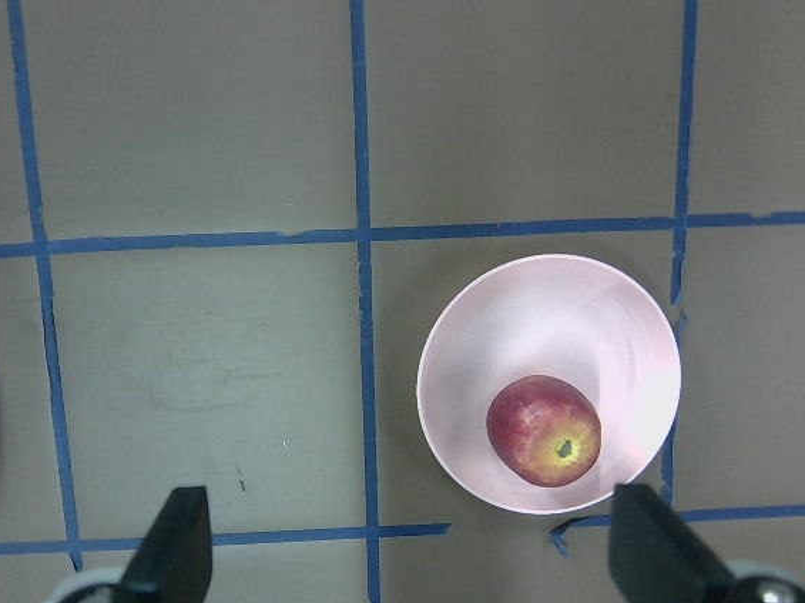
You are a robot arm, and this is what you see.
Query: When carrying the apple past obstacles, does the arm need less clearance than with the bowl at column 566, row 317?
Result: yes
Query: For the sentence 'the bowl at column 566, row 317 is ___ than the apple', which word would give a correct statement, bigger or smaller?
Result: bigger
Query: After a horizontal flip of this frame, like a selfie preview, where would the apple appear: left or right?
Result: left
